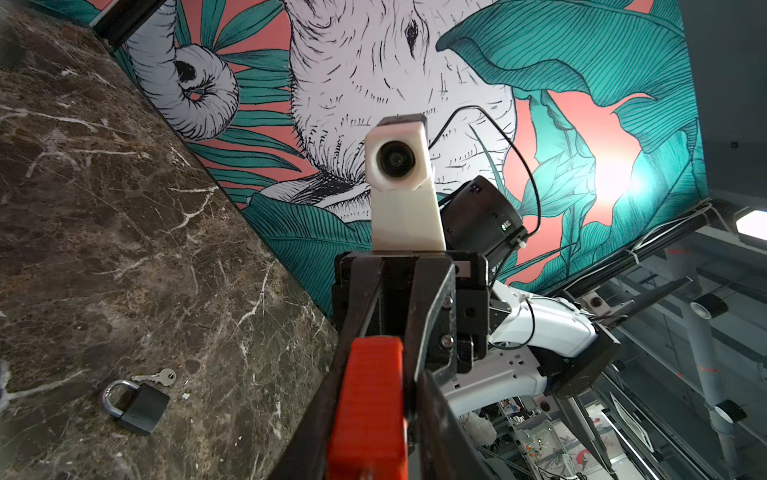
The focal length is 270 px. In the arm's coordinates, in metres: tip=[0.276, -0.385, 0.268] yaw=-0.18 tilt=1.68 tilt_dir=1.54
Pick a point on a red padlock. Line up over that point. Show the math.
Red padlock: pixel (368, 399)
Spot straight below the gripper: (373, 387)
Offset right in the image: about -0.009 m
Offset up in the image: about -0.013 m
Image right, in the arm's axes = (cos(yaw), sin(yaw)) = (cos(-0.18), sin(-0.18)) = (0.984, -0.179)
Image up, in the arm's axes = (-sin(yaw), cos(yaw)) = (0.179, 0.984)
Move = offset right * image right + offset up * image up = -0.009 * (0.984, -0.179) + (-0.013) * (0.179, 0.984) = (-0.011, -0.011) m
Goal = tip + move = (0.276, -0.385) + (-0.011, -0.011) = (0.265, -0.396) m
Distance to move = sqrt((-0.011)^2 + (-0.011)^2) = 0.016 m
Lined up to begin with (within 0.02 m)? 0.016 < 0.02, so yes
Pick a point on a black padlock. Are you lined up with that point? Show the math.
Black padlock: pixel (139, 405)
Spot straight below the gripper: (373, 387)
Offset right in the image: about -0.021 m
Offset up in the image: about 0.114 m (measured in the arm's xy plane; from this camera angle, the point appears below the landing spot)
Image right, in the arm's axes = (cos(yaw), sin(yaw)) = (cos(-0.18), sin(-0.18)) = (0.984, -0.179)
Image up, in the arm's axes = (-sin(yaw), cos(yaw)) = (0.179, 0.984)
Move = offset right * image right + offset up * image up = -0.021 * (0.984, -0.179) + 0.114 * (0.179, 0.984) = (0.000, 0.116) m
Goal = tip + move = (0.276, -0.385) + (0.000, 0.116) = (0.276, -0.269) m
Distance to move = sqrt(0.000^2 + 0.116^2) = 0.116 m
Lined up (within 0.02 m)? 0.116 >= 0.02, so no
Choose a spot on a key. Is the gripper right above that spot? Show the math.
Key: pixel (156, 377)
Spot straight below the gripper: (373, 387)
Offset right in the image: about -0.025 m
Offset up in the image: about 0.148 m
Image right, in the arm's axes = (cos(yaw), sin(yaw)) = (cos(-0.18), sin(-0.18)) = (0.984, -0.179)
Image up, in the arm's axes = (-sin(yaw), cos(yaw)) = (0.179, 0.984)
Move = offset right * image right + offset up * image up = -0.025 * (0.984, -0.179) + 0.148 * (0.179, 0.984) = (0.002, 0.150) m
Goal = tip + move = (0.276, -0.385) + (0.002, 0.150) = (0.278, -0.235) m
Distance to move = sqrt(0.002^2 + 0.150^2) = 0.150 m
Lined up (within 0.02 m)? 0.150 >= 0.02, so no
